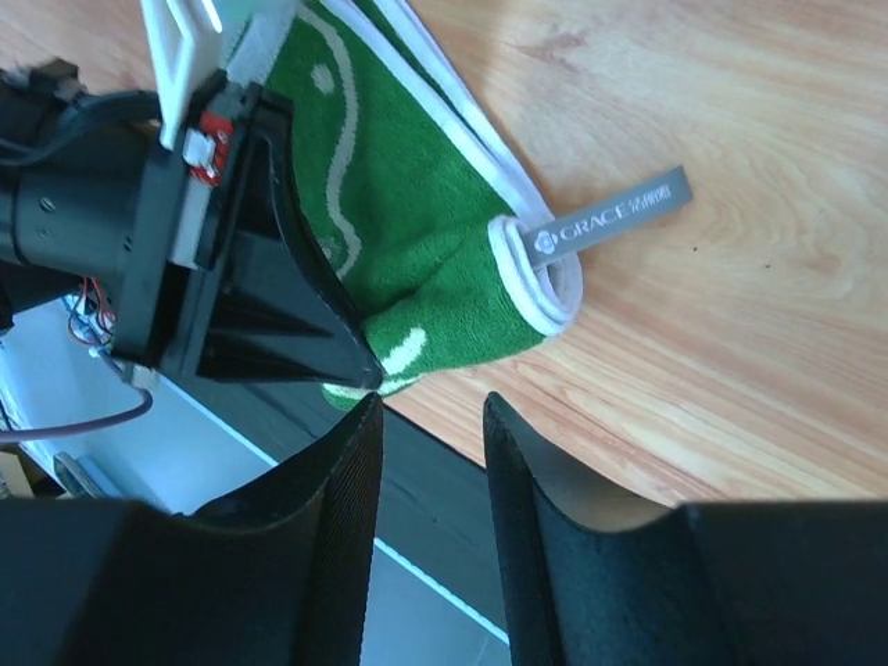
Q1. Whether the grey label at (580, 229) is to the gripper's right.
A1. Yes.

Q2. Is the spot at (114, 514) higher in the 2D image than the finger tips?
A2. No.

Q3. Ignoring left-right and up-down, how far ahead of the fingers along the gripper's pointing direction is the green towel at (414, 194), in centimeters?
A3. Roughly 10.5 cm.

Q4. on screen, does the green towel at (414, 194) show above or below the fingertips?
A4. Above.

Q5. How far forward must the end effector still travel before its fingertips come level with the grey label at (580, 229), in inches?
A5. Roughly 2.4 in.

